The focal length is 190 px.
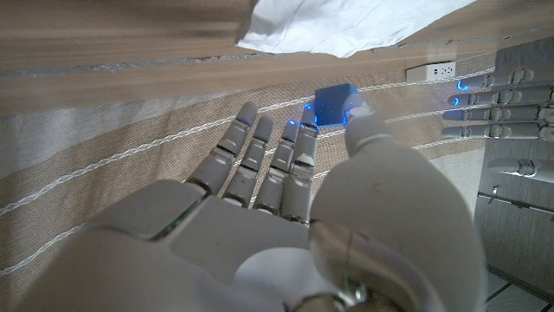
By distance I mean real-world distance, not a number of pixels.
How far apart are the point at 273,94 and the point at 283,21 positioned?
373mm

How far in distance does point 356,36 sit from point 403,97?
545 mm

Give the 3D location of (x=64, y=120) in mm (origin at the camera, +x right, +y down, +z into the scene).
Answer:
(-439, -79, 395)

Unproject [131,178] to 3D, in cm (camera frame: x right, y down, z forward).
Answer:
(-34.2, 3.4, 44.4)

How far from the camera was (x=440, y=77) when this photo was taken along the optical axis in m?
0.624

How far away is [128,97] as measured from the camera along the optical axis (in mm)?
365

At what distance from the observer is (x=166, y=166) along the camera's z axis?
18.17 inches

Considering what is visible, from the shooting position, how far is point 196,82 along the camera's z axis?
1.095ft

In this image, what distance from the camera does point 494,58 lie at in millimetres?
690

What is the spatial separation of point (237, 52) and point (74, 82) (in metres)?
0.202

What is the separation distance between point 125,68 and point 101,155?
321 millimetres

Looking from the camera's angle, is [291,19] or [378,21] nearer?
[291,19]

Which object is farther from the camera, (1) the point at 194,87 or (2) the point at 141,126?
(2) the point at 141,126

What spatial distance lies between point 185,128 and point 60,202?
29.7 cm

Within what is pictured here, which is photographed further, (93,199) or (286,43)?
(93,199)

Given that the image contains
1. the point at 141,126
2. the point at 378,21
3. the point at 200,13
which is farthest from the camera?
the point at 141,126

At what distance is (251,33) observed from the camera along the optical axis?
152 millimetres

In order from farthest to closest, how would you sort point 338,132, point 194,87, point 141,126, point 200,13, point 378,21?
1. point 338,132
2. point 141,126
3. point 194,87
4. point 378,21
5. point 200,13

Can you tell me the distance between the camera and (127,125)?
42.8 cm

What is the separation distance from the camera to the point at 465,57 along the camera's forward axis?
622mm

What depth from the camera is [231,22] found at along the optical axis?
5.92 inches

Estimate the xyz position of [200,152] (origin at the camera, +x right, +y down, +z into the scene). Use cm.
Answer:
(-19.8, -2.5, 48.1)

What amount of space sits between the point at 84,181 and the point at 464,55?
41.07 inches
